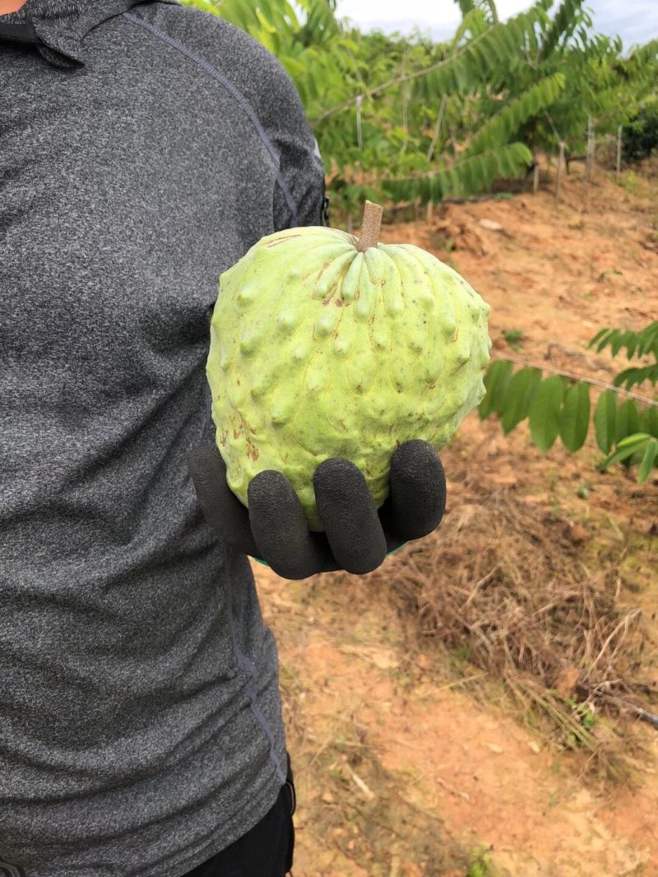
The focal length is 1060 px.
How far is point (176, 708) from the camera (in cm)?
62.2
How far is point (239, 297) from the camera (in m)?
0.56
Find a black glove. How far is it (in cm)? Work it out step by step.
Position in the image: (335, 511)
Endpoints: (206, 514), (444, 508)
Apparent span = sqrt((444 - 206)^2 + (514 - 508)^2) = 238 px
Real span: about 12.2 cm
Distance = focal length * real span / apparent span = 1060 * 12.2 / 238 = 54.3 cm
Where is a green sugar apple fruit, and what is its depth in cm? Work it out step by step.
Position in the image: (340, 355)
Endpoints: (214, 416), (474, 292)
Apparent span = sqrt((474 - 214)^2 + (416 - 292)^2) = 288 px
Real span: about 15.3 cm
Distance = focal length * real span / apparent span = 1060 * 15.3 / 288 = 56.3 cm
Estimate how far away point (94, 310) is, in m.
0.57
